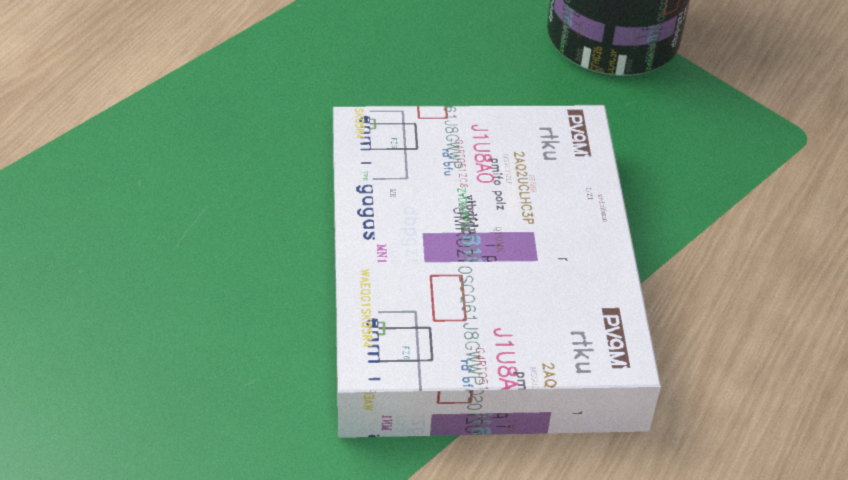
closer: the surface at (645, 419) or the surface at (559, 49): surface at (645, 419)
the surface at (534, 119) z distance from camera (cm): 72
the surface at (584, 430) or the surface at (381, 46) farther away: surface at (381, 46)
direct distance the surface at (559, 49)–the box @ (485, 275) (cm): 20
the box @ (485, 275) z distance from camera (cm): 65
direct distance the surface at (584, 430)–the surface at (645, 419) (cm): 3
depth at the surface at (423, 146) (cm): 70
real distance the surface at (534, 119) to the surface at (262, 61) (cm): 16
